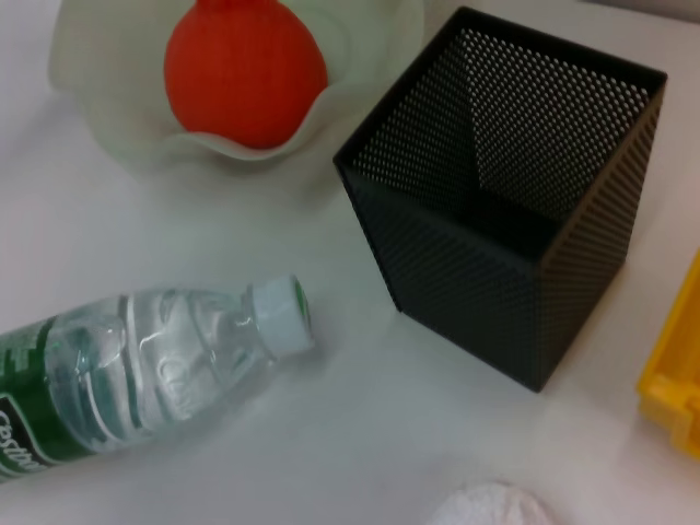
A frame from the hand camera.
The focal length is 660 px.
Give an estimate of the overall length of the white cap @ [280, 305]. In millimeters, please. 32 millimeters.
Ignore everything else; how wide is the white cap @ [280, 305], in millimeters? 21 millimeters.
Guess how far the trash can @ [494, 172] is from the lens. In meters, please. 0.292 meters.
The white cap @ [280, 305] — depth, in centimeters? 26.8 centimeters.
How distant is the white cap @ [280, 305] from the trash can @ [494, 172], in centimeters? 11.1 centimeters.
